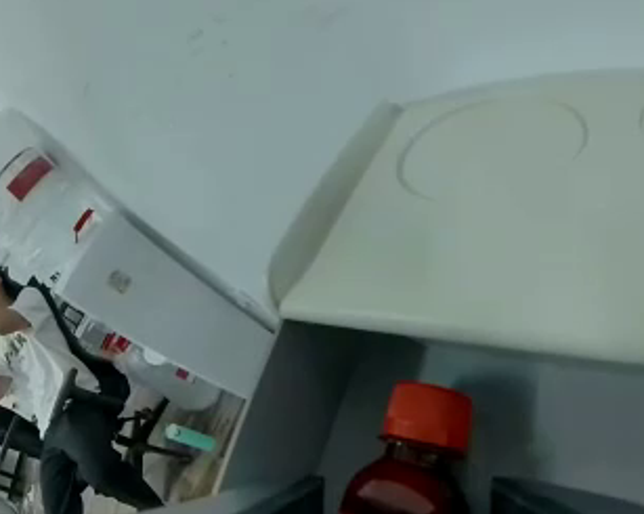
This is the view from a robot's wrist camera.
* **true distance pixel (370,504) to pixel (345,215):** 103 millimeters.
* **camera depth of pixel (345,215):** 128 millimeters.
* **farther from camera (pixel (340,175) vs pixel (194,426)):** Pixel (194,426).
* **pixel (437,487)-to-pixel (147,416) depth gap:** 1337 millimeters.
